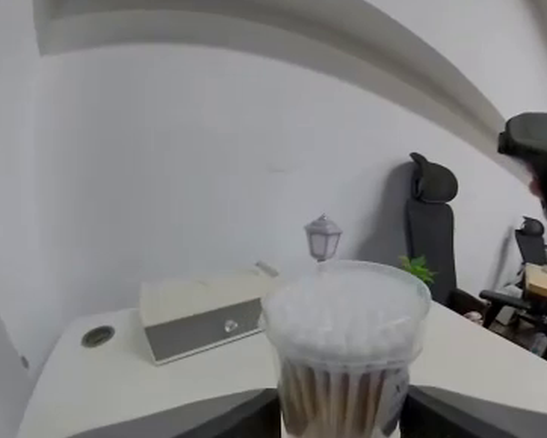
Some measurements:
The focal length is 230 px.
Which object has the greater depth, the spot at pixel (x=461, y=286) or the spot at pixel (x=200, y=168)?
Answer: The spot at pixel (x=461, y=286)
From this vantage point, how far off is the spot at pixel (x=428, y=100)? A rough figure will do.
Answer: Approximately 77 cm
Do you have the container in sight? Write 1 for yes and 0 for no.
Answer: 1
